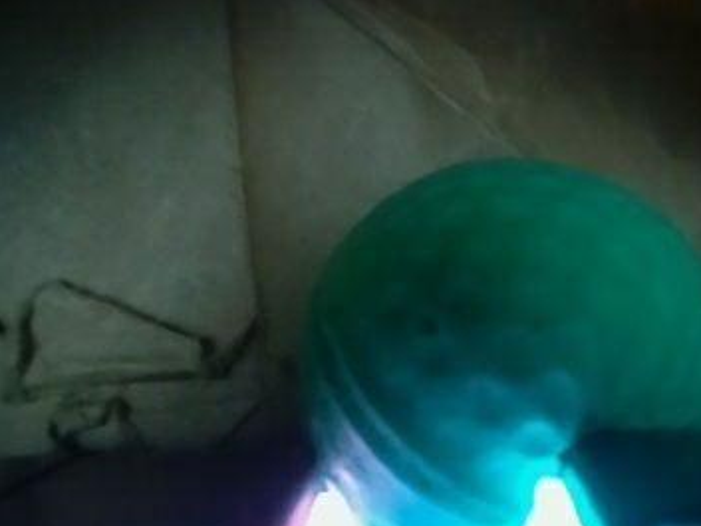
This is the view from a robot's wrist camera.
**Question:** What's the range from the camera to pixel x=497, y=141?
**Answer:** 7.3 cm

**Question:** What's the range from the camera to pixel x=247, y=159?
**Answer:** 7.0 cm

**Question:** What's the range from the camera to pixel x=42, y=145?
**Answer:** 6.8 cm

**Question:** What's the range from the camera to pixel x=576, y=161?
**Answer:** 7.4 cm

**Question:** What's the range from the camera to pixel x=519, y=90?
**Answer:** 7.4 cm

